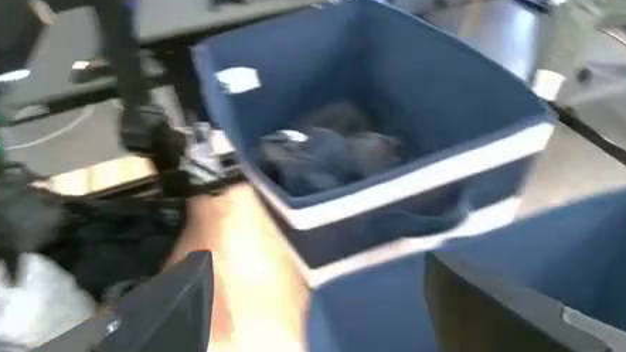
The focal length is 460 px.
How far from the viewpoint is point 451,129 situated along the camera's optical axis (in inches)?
23.55

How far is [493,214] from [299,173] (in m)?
0.22

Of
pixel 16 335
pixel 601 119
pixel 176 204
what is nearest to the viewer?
pixel 16 335

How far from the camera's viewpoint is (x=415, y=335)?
1.192 feet

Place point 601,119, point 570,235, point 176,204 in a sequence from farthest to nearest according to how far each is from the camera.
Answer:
point 601,119 → point 176,204 → point 570,235

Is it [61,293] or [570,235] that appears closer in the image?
[570,235]

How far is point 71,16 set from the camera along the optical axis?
1.43m

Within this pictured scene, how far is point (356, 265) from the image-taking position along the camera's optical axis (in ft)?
1.52

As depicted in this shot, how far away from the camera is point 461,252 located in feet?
1.08

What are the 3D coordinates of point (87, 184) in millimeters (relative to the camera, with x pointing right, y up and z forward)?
(-429, -16, 847)

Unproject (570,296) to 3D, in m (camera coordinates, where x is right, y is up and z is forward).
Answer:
(0.215, -0.101, 0.394)

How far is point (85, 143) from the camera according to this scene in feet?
8.27

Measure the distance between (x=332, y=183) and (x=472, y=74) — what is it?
20.4 cm

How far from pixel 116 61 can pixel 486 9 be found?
3.06 m

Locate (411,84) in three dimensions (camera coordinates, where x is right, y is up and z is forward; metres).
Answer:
(0.137, 0.129, 0.663)

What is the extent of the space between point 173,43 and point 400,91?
0.58 meters

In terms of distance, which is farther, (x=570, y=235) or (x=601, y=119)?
(x=601, y=119)

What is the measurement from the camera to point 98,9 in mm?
590

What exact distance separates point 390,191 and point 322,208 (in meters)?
0.06

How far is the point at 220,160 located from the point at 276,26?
0.27m

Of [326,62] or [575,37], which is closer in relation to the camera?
[326,62]

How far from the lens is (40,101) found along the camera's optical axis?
1024 millimetres

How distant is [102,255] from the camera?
0.66m
